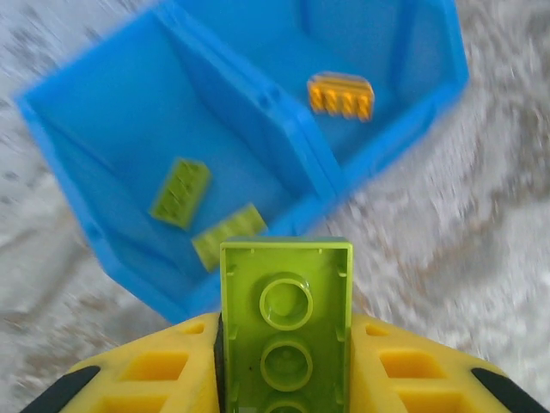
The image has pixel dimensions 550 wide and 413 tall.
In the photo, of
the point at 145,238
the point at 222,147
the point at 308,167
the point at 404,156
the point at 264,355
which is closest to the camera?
the point at 264,355

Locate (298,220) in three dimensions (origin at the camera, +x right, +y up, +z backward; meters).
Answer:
(0.015, -0.010, -0.256)

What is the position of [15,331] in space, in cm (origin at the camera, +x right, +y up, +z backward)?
(-25.3, -11.9, -31.9)

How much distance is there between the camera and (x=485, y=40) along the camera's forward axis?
0.362 meters

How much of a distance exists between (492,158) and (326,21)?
0.218 metres

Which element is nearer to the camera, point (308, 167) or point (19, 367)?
point (308, 167)

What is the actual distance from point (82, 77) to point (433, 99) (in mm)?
307

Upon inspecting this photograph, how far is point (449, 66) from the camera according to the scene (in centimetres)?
27.1

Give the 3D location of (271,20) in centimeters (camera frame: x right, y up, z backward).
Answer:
(-0.8, 21.5, -38.6)

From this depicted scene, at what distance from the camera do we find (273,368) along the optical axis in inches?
3.29

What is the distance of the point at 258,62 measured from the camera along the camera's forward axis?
1.313ft

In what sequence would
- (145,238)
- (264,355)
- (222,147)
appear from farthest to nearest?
(222,147)
(145,238)
(264,355)

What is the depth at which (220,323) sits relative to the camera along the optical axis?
8.2cm

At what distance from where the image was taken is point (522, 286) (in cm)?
26.0

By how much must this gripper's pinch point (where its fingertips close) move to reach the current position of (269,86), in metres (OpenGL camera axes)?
(-0.008, 0.120, -0.145)

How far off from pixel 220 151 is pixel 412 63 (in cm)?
20.3

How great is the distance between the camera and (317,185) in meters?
0.248

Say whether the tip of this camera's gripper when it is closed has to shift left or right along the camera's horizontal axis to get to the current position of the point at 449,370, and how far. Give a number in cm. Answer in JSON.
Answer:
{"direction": "right", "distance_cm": 2.9}

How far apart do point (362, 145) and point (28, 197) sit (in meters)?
0.378

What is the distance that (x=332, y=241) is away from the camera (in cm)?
8.3

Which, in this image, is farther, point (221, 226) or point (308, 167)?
point (221, 226)

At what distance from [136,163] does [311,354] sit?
34.2 cm

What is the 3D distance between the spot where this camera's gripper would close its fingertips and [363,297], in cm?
20.0

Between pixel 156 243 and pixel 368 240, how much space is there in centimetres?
19.0

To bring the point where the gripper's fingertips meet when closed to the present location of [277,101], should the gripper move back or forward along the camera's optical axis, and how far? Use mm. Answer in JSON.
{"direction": "forward", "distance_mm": 140}

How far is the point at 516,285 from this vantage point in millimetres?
261
